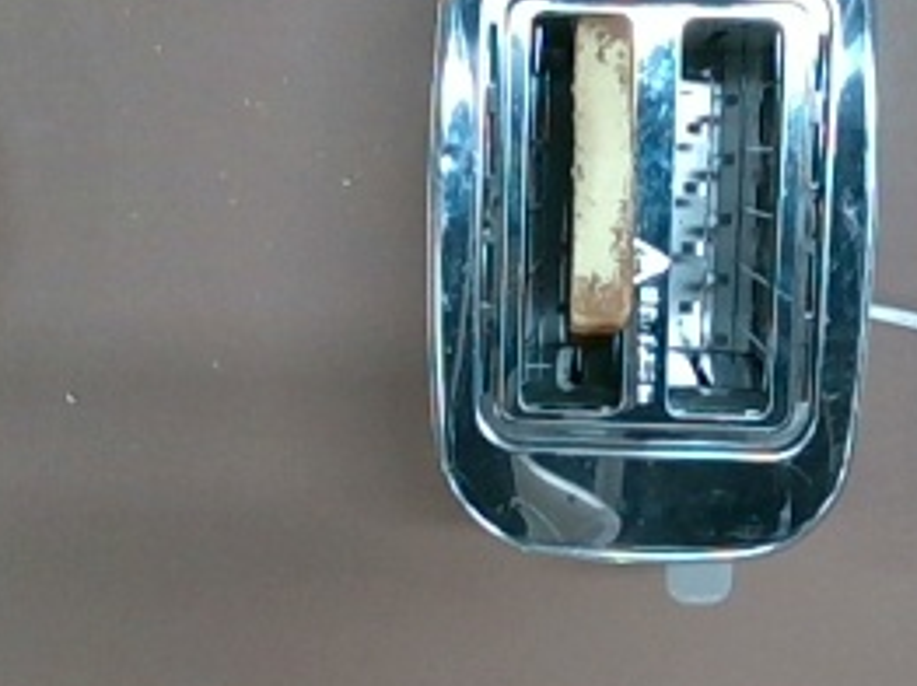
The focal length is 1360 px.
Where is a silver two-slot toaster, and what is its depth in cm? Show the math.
Position in the image: (649, 152)
Opposite edges: (432, 225), (873, 225)
Size in the image = 873 - 432 = 441 px
Real size ≈ 15.4 cm
Depth = focal length * real size / size in the image = 1360 * 15.4 / 441 = 47.5 cm
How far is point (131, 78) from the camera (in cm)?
64.7
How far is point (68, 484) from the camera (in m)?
0.666
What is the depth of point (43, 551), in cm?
66.9
